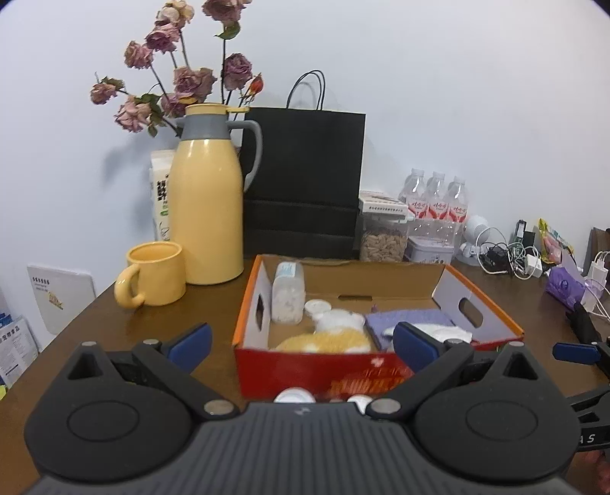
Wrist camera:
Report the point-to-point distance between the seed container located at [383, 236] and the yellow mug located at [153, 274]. 46 centimetres
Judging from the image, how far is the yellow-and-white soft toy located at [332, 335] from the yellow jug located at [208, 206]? 29 centimetres
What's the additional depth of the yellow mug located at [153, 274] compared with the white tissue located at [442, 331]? 6 centimetres
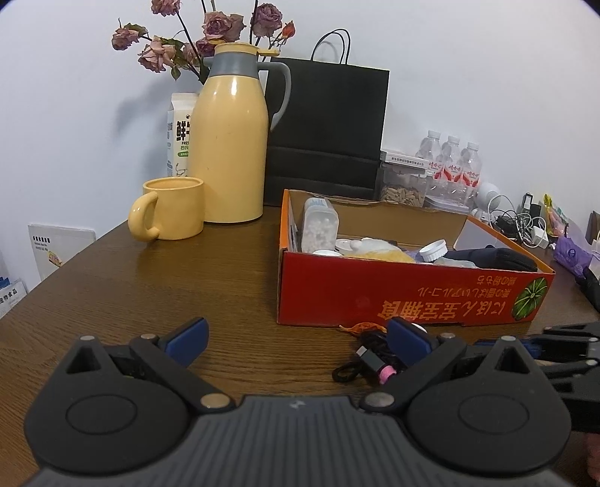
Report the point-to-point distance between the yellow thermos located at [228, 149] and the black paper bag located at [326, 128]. 23 centimetres
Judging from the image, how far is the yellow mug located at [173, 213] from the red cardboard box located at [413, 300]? 32 centimetres
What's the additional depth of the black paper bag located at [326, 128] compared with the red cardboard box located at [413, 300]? 31 centimetres
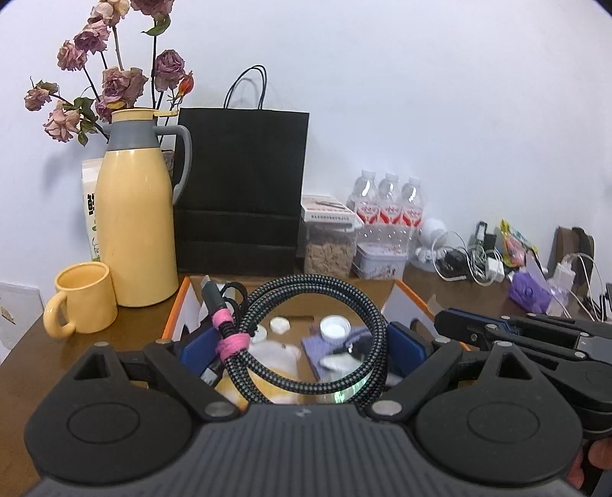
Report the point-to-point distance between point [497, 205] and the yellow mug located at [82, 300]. 104 centimetres
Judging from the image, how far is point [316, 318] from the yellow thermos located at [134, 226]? 31 centimetres
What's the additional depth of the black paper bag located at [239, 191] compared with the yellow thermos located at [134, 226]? 15 centimetres
